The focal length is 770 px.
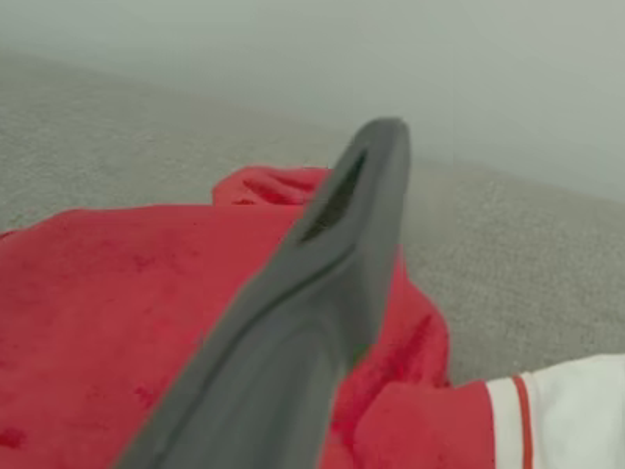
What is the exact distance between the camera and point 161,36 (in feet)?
2.424

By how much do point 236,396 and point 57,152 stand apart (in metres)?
0.400

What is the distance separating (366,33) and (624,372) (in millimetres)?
436

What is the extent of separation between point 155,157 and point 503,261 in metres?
0.199

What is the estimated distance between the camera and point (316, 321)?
0.286 ft

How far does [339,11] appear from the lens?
0.634 metres

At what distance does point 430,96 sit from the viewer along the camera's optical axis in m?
0.635

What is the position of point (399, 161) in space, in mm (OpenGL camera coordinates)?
(11, 10, -105)

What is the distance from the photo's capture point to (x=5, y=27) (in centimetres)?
82.6

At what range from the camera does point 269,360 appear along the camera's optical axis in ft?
0.268

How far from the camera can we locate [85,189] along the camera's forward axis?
41.9 cm

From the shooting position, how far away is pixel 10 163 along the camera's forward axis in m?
0.444

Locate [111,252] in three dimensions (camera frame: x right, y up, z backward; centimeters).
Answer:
(-6.7, -0.4, -30.3)

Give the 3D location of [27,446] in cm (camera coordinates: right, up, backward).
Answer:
(-7.8, -5.9, -26.3)

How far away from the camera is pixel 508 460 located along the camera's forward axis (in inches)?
9.36

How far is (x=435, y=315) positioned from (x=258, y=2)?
1.474ft

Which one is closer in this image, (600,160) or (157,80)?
(600,160)

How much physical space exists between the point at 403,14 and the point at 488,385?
0.415 m

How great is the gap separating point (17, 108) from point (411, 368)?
12.90 inches
